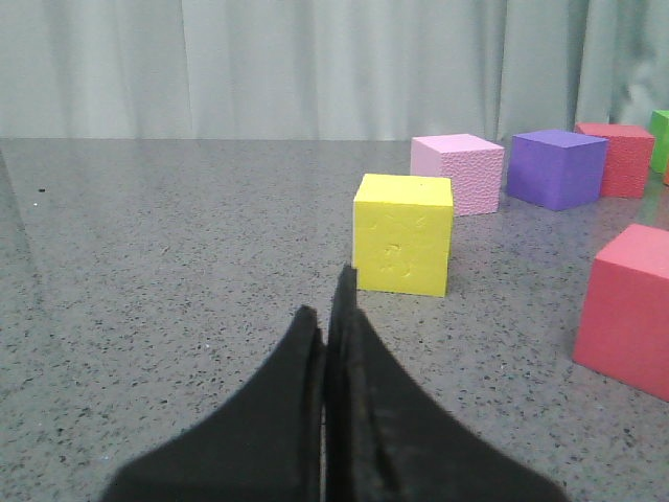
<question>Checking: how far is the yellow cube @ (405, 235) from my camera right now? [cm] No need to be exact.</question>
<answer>32</answer>
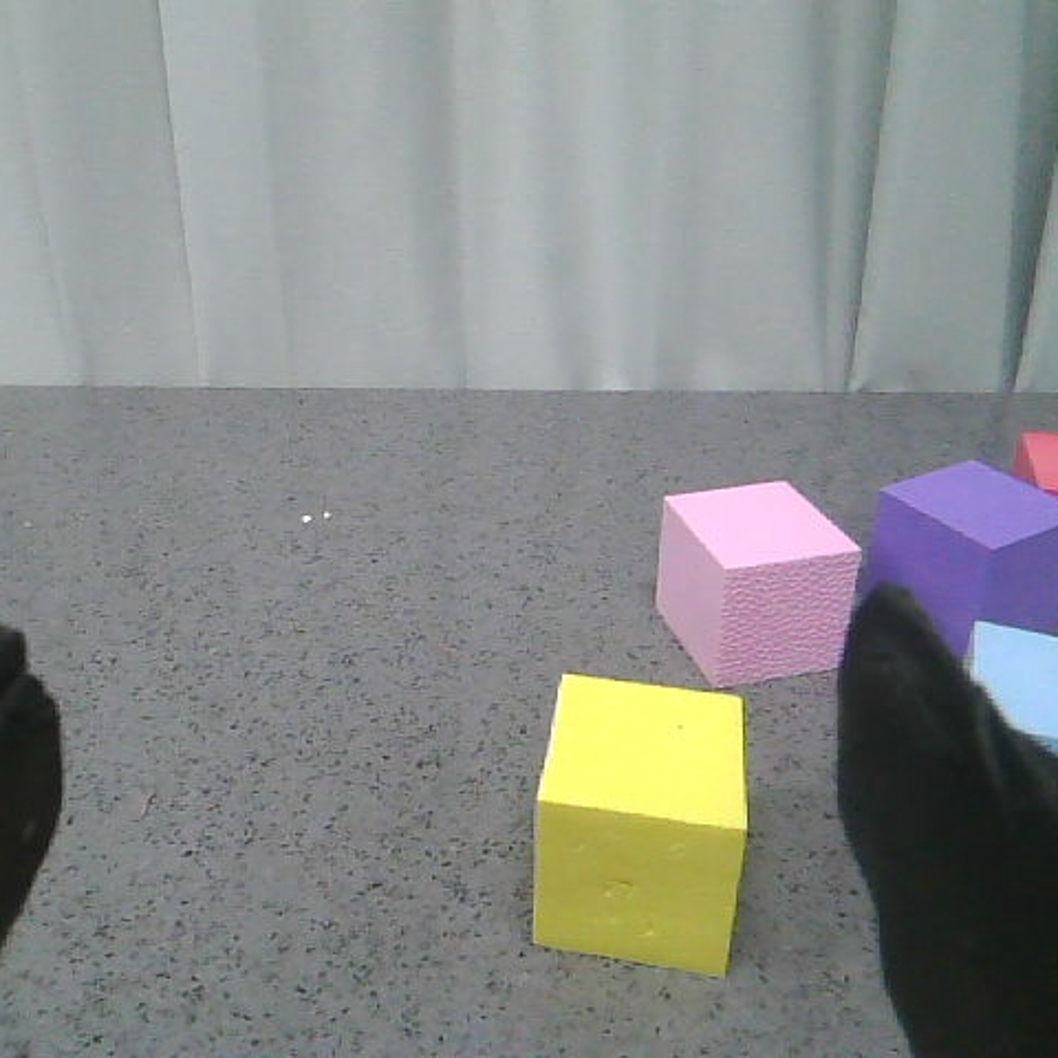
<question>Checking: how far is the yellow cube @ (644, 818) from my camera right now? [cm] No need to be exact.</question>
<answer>31</answer>
